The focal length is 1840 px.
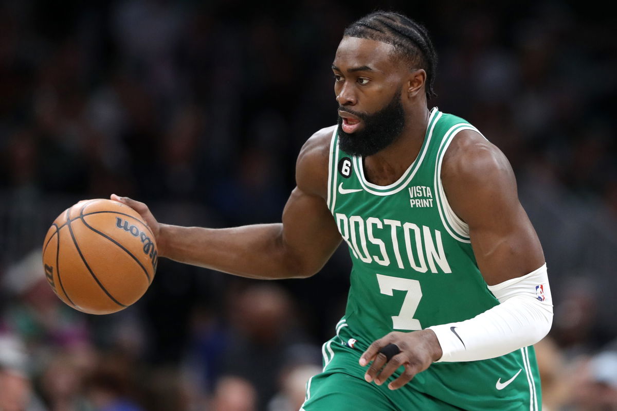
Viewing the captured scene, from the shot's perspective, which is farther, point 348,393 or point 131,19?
point 131,19

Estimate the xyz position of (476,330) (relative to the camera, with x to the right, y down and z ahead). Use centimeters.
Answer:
(70, 52, 771)

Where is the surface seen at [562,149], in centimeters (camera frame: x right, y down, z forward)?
(346, -77, 2506)

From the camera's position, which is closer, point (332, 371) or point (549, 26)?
point (332, 371)

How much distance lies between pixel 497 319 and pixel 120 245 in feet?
6.97

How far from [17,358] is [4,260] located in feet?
18.9

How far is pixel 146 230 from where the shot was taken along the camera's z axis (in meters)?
9.36

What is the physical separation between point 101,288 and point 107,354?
8.24 m

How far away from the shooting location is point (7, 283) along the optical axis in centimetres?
1867

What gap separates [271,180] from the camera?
2194 centimetres

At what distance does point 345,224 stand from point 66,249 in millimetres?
1383

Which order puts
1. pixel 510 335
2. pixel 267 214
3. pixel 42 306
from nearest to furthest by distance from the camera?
pixel 510 335, pixel 42 306, pixel 267 214

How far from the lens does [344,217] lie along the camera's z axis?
360 inches

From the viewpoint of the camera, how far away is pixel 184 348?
65.6 ft

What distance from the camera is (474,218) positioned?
8148mm

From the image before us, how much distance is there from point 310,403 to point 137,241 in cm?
124

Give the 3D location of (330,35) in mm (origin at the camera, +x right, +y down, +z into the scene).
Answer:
(298, -2314, 25031)

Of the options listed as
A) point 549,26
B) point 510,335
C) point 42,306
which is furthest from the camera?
point 549,26

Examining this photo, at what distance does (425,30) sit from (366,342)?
1.57 metres

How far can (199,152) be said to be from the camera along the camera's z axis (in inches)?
870

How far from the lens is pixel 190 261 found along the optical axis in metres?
10.1

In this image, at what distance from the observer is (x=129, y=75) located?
23.0 metres

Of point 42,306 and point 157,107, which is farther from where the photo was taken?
point 157,107
